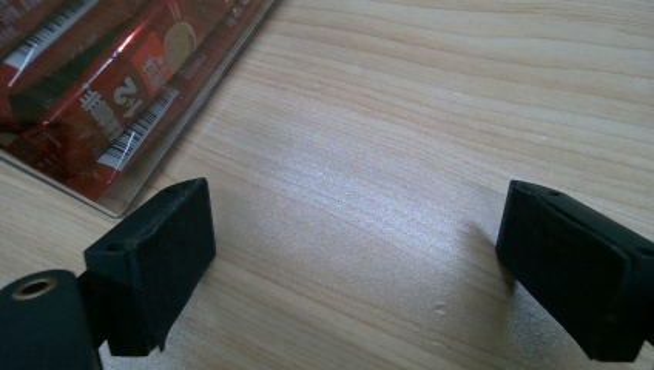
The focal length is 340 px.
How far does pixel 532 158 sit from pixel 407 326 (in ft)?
0.231

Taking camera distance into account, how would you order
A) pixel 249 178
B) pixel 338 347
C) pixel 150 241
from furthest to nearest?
pixel 249 178
pixel 338 347
pixel 150 241

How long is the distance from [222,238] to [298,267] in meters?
0.025

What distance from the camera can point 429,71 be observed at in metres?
0.129

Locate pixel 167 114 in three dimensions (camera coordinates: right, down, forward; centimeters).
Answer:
(-5.1, -2.3, 10.8)

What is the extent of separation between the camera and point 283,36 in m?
0.137

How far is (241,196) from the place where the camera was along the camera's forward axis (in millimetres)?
108

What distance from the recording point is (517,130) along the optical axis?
117 mm

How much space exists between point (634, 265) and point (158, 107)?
12.0cm

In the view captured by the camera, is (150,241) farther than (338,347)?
No

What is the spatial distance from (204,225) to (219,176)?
0.031 meters

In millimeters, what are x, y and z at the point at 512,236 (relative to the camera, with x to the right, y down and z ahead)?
(47, 13, 84)

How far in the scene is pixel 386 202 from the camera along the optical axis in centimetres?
10.6

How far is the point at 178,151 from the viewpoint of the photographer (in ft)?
0.376

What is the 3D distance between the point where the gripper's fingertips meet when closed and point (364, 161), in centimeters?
1.5

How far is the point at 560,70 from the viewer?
0.129m

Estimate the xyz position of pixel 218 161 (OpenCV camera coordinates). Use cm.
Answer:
(-3.7, -0.8, 11.3)

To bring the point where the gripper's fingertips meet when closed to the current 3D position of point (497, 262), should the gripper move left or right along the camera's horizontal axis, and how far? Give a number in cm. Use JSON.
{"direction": "right", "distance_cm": 4.1}

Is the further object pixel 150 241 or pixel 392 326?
pixel 392 326

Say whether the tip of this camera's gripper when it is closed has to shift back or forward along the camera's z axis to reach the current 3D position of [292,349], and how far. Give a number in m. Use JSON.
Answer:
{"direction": "back", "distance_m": 0.024}

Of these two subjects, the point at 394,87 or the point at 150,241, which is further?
the point at 394,87

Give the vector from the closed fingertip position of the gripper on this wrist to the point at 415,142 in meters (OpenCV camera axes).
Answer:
(0.022, -0.021, 0.003)

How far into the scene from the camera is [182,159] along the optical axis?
113mm

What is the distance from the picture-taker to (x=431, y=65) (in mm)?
130

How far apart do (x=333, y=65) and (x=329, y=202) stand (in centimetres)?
5.8

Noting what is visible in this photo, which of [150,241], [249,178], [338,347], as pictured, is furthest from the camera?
[249,178]

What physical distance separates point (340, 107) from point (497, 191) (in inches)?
2.37
